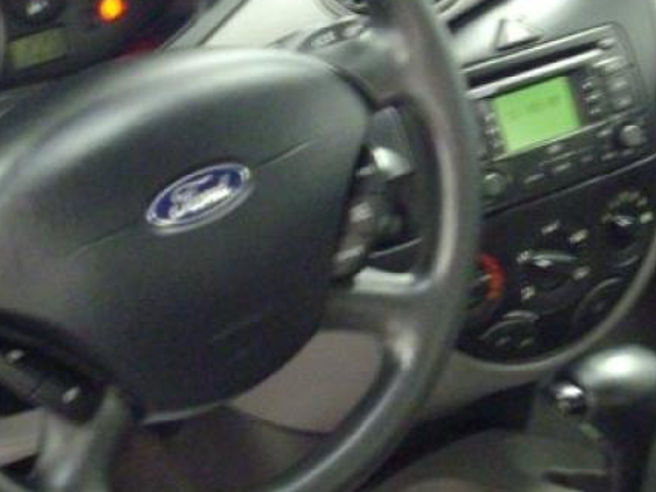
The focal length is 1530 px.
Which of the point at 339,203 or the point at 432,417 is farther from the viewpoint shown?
the point at 432,417

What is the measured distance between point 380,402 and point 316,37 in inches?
9.8

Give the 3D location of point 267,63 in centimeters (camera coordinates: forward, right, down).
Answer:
(97, -4, -12)

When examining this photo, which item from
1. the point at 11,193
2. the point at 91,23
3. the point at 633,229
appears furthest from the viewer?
the point at 633,229

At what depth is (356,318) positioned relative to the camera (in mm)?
1035

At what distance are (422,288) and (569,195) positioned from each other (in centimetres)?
36

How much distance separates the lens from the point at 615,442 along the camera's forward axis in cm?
129

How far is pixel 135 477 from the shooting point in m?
1.58

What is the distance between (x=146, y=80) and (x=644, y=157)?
61 cm

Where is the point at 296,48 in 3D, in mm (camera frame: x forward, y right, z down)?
(1023, -21, -133)

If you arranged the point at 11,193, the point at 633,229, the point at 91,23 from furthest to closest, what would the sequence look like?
the point at 633,229 → the point at 91,23 → the point at 11,193

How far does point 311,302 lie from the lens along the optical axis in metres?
1.00

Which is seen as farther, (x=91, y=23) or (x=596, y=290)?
(x=596, y=290)

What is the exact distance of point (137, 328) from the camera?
0.91 meters

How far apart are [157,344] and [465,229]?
230mm

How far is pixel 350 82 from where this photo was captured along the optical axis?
1.01m

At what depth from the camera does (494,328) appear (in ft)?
4.54

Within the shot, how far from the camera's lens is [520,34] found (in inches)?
51.7

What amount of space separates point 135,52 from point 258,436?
0.41 m

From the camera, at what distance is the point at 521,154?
1308 mm

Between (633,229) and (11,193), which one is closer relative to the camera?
(11,193)

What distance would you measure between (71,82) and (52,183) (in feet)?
0.24

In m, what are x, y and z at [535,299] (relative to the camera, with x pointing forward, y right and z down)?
(1.39, 0.19, 0.05)
